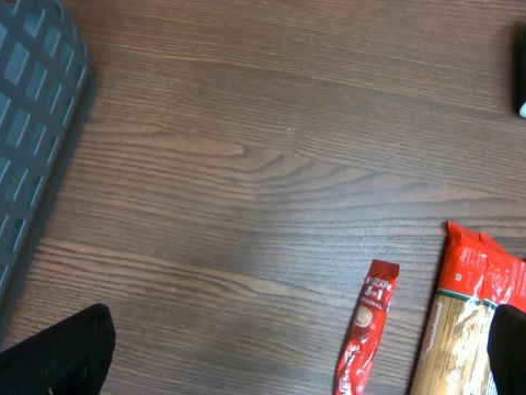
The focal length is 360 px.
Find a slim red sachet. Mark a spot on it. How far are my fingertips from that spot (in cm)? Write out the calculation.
Where the fingertips would meet: pixel (293, 325), depth ≈ 9.5 cm
Slim red sachet: pixel (354, 368), depth ≈ 30.5 cm
Forward = object depth - fingertip depth = 30.5 - 9.5 = 21.0 cm
Right of the fingertips ≈ 5.0 cm
Down from the fingertips ≈ 11.2 cm
Distance = sqrt(forward^2 + right^2 + down^2) = sqrt(21.0^2 + 5.0^2 + 11.2^2) = 24.3 cm
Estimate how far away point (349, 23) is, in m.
0.393
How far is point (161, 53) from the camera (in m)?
0.372
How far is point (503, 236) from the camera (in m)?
0.349
